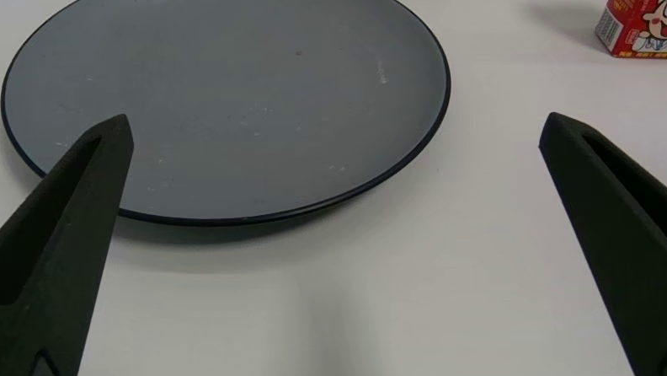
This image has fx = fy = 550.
1. Give the 3D distance separating the point at <50, 13> and the point at <9, 191>.
Roughly 6.4 inches.
2. camera to the point at <236, 77> distance pls
Roughly 11.4 inches.
3. Looking at this photo, would you say the point at <253, 163> is nearer to the camera than the point at <258, 299>?
No.
4. How far away does the point at <9, 191> sit from the point where this was shot?
Roughly 9.2 inches.
5. How far from the camera would you say the point at <269, 82> is?
Roughly 11.4 inches.
